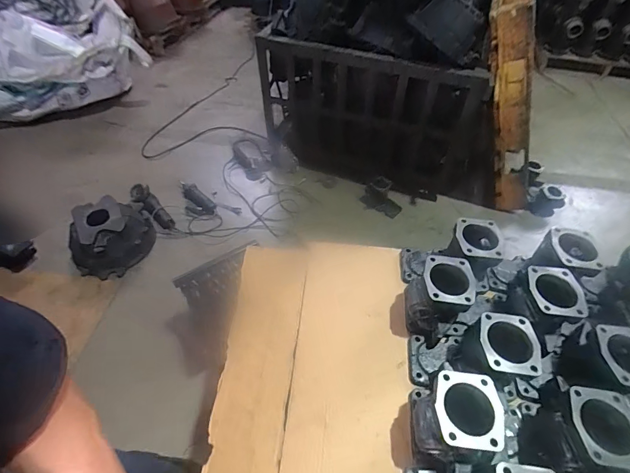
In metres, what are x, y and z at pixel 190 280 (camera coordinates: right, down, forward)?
(-0.409, 0.144, 1.141)

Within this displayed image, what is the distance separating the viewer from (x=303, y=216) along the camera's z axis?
1748 mm

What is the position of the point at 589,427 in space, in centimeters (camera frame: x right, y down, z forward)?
(39.2, 27.2, 49.5)

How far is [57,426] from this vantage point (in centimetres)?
28.6

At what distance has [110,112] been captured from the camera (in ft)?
6.826

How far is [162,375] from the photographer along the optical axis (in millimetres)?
1241

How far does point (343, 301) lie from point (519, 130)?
1.171 m

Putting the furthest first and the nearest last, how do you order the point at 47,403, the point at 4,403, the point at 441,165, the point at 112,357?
the point at 441,165
the point at 112,357
the point at 47,403
the point at 4,403

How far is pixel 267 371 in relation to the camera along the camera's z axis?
2.140 ft

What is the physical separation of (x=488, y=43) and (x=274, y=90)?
957mm

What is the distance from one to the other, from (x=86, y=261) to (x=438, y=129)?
1647mm

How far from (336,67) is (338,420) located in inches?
53.49

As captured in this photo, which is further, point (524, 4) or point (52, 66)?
point (52, 66)

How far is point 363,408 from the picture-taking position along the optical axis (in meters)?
0.615

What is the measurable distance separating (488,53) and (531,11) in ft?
0.589

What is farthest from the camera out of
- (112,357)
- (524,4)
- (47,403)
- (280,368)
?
(112,357)

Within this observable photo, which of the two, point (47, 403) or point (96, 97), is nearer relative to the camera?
point (47, 403)

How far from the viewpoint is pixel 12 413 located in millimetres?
242

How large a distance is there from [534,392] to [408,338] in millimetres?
233

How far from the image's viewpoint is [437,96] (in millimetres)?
1443

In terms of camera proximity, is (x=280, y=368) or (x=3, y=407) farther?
(x=280, y=368)

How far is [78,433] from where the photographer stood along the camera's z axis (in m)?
0.289

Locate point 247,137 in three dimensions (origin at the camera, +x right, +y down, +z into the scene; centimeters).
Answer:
(-40.4, -59.5, 207.4)
